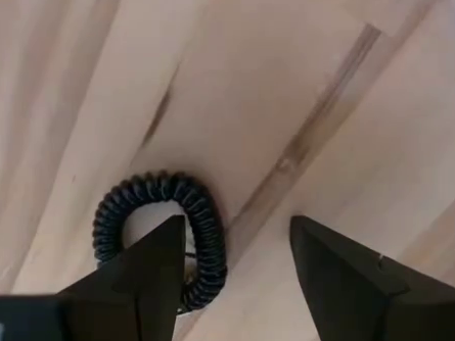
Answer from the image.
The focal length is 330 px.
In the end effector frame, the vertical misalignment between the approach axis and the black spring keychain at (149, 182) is 1.7 cm up.
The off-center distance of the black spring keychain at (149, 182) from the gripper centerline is 3.0 cm to the left.
